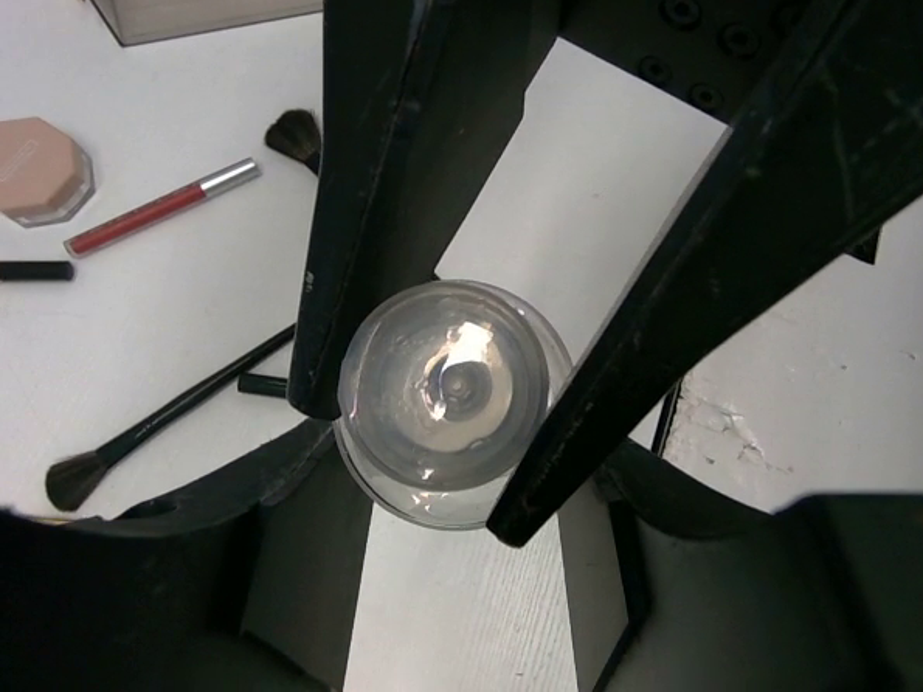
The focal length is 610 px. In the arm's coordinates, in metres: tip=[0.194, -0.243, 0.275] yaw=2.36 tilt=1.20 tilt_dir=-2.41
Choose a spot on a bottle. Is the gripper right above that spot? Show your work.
Bottle: at (450, 397)
Where the gripper would land: (467, 399)
Gap right in the picture ≈ -0.011 m
Gap up in the picture ≈ -0.015 m
Picture right, in the arm's axes = (cos(yaw), sin(yaw)) = (cos(2.36), sin(2.36)) = (-0.710, 0.704)
Picture up, in the arm's axes = (-sin(yaw), cos(yaw)) = (-0.704, -0.710)
Move = gap right · picture right + gap up · picture up = -0.011 · (-0.710, 0.704) + (-0.015) · (-0.704, -0.710) = (0.018, 0.003) m
Target = tip + move = (0.194, -0.243) + (0.018, 0.003) = (0.212, -0.240) m
Distance to move = √(0.018² + 0.003²) = 0.018 m
Lined up (within 0.02 m)? 0.018 < 0.02, so yes
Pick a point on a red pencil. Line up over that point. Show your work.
Red pencil: at (155, 208)
Where the gripper would land: (467, 399)
Gap right in the picture ≈ -0.186 m
Gap up in the picture ≈ 0.170 m
Picture right, in the arm's axes = (cos(yaw), sin(yaw)) = (cos(2.36), sin(2.36)) = (-0.710, 0.704)
Picture up, in the arm's axes = (-sin(yaw), cos(yaw)) = (-0.704, -0.710)
Move = gap right · picture right + gap up · picture up = -0.186 · (-0.710, 0.704) + 0.170 · (-0.704, -0.710) = (0.012, -0.252) m
Target = tip + move = (0.194, -0.243) + (0.012, -0.252) = (0.206, -0.495) m
Distance to move = √(0.012² + (-0.252)²) = 0.252 m
Lined up to begin with (within 0.02 m)? 0.252 ≥ 0.02, so no
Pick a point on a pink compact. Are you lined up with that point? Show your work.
Pink compact: at (39, 169)
Where the gripper would land: (467, 399)
Gap right in the picture ≈ -0.251 m
Gap up in the picture ≈ 0.183 m
Picture right, in the arm's axes = (cos(yaw), sin(yaw)) = (cos(2.36), sin(2.36)) = (-0.710, 0.704)
Picture up, in the arm's axes = (-sin(yaw), cos(yaw)) = (-0.704, -0.710)
Move = gap right · picture right + gap up · picture up = -0.251 · (-0.710, 0.704) + 0.183 · (-0.704, -0.710) = (0.049, -0.307) m
Target = tip + move = (0.194, -0.243) + (0.049, -0.307) = (0.243, -0.550) m
Distance to move = √(0.049² + (-0.307)²) = 0.311 m
Lined up (within 0.02 m)? 0.311 ≥ 0.02, so no
